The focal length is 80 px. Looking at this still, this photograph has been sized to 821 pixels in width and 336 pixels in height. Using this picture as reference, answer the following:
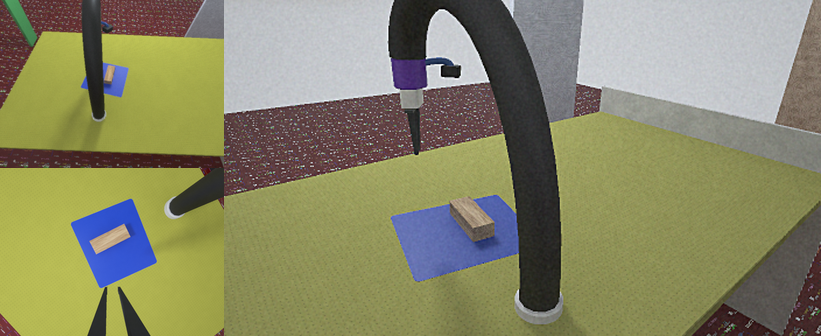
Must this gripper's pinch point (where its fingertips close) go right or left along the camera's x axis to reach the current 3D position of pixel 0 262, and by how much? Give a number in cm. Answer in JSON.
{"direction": "left", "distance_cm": 43.6}

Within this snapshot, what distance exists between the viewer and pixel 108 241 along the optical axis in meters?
0.322

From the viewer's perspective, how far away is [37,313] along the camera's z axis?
34.9cm

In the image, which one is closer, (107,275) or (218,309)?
(107,275)

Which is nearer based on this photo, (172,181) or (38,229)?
(38,229)

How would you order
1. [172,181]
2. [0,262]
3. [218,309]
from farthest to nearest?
[218,309] → [172,181] → [0,262]

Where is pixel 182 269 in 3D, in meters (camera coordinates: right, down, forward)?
(0.326, 0.080, 0.392)

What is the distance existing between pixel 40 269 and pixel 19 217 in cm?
22.0

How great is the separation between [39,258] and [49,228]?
12.8cm

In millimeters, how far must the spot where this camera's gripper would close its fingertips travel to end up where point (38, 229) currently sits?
375

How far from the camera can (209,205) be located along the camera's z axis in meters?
0.391

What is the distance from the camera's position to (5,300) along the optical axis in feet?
1.107

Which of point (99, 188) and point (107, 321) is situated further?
point (107, 321)

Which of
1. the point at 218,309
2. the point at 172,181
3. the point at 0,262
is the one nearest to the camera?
the point at 0,262

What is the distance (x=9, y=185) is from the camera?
32.3 cm

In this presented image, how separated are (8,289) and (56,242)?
267 mm

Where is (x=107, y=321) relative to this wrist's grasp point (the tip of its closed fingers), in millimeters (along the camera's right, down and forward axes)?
(-19, 232, 200)

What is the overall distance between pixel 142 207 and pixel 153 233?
4.86 inches

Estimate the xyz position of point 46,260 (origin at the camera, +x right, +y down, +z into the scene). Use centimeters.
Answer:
(-26.7, 3.6, 34.4)

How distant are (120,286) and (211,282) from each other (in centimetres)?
44.4

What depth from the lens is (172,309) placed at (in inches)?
15.59

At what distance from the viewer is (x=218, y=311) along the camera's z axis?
0.416 m

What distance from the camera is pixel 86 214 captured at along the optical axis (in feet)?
1.146

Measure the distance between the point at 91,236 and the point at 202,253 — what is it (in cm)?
51.8

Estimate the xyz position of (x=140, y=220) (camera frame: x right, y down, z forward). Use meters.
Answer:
(0.122, -0.138, 0.367)

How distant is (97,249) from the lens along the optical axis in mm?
320

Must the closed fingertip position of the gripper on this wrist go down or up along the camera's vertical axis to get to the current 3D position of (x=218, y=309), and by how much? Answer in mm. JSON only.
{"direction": "down", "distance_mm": 206}
